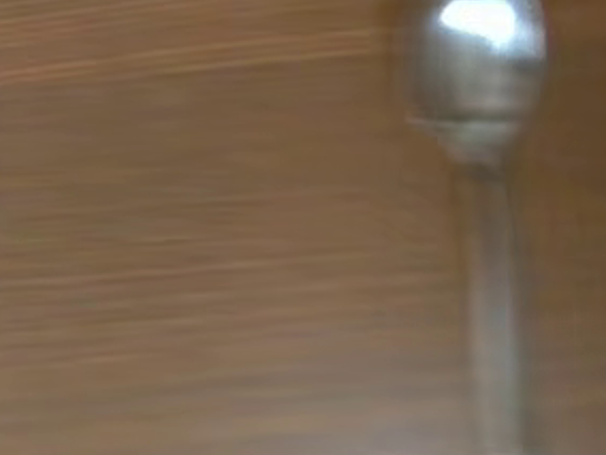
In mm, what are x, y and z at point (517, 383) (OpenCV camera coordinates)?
(83, 61, 278)

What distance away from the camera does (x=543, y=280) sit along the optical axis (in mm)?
279

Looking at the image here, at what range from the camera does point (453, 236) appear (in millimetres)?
274

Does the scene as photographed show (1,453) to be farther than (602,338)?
No

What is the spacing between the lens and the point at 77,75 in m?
0.25

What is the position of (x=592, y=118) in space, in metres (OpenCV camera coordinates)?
(0.109, -0.041, 0.282)

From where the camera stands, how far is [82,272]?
0.25 metres

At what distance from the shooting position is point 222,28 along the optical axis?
26.1cm

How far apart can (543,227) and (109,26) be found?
181 millimetres

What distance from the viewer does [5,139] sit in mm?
249

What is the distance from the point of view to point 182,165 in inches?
10.17

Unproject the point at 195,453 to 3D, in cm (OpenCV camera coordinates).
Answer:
(-4.2, 8.7, 25.9)

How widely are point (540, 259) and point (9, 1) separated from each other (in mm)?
223

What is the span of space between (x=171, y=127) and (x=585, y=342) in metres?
0.18

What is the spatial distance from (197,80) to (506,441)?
18.4 centimetres

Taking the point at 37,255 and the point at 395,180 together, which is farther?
the point at 395,180

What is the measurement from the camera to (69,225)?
0.827 feet

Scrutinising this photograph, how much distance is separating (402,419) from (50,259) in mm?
148

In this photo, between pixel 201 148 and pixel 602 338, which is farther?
pixel 602 338

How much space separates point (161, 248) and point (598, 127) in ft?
0.57

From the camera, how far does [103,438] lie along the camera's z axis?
0.831 ft
